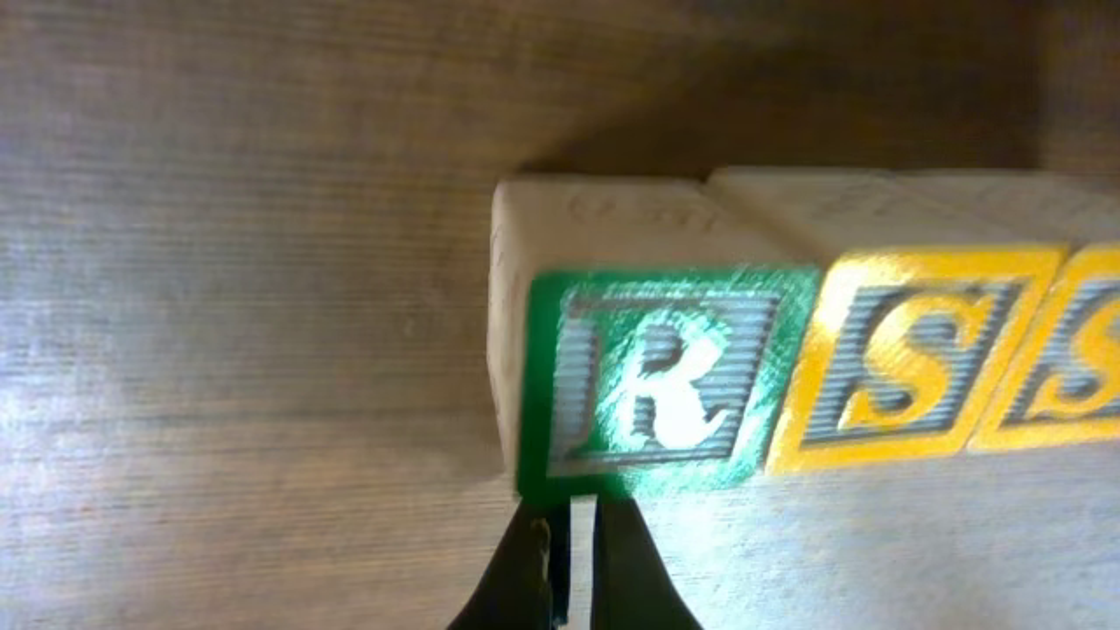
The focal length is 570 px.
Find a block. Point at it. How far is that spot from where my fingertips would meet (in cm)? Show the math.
Where the fingertips would meet: at (554, 517), depth ≈ 9.5 cm
Block: at (938, 277), depth ≈ 6.1 cm
Ahead = object depth − fingertip depth = 6.1 − 9.5 = -3.4 cm
Right of the fingertips ≈ 4.2 cm
Down from the fingertips ≈ -3.8 cm
Total distance = √(ahead² + right² + down²) = √((-3.4)² + 4.2² + (-3.8)²) = 6.6 cm
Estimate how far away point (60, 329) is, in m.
0.08
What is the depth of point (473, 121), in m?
0.07
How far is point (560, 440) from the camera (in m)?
0.06
